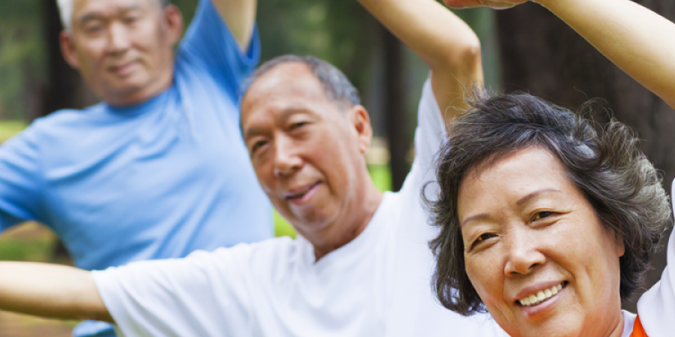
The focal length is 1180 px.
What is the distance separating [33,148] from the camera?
3432 millimetres

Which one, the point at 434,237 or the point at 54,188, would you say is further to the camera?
the point at 54,188

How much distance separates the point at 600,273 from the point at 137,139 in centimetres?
192

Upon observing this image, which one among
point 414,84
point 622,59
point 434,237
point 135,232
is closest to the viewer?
point 622,59

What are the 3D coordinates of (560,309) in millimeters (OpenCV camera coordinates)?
(337, 215, 1812)

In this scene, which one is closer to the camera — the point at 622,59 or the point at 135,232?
the point at 622,59

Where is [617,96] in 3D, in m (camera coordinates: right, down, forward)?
(0.90, -0.23, 3.92)

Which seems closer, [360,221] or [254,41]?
[360,221]

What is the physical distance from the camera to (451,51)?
2.62 meters

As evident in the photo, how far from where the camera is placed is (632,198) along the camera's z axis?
6.28ft

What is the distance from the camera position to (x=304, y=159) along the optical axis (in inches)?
104

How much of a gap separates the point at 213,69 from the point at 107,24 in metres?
0.39

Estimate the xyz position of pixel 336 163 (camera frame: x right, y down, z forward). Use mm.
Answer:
(-3, -11, 2658)

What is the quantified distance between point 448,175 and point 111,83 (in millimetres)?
1803

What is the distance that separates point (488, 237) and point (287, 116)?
0.89m

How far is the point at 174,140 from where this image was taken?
11.4 ft

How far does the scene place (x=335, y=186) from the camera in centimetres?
265

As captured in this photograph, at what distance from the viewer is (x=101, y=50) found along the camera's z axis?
3515 millimetres

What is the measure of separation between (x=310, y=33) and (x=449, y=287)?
2719 centimetres

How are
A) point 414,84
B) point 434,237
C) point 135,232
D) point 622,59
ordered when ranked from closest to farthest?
point 622,59 → point 434,237 → point 135,232 → point 414,84

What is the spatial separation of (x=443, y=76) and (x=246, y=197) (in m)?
1.01

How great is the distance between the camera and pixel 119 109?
3.58 meters

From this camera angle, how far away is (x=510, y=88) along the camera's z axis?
180 inches
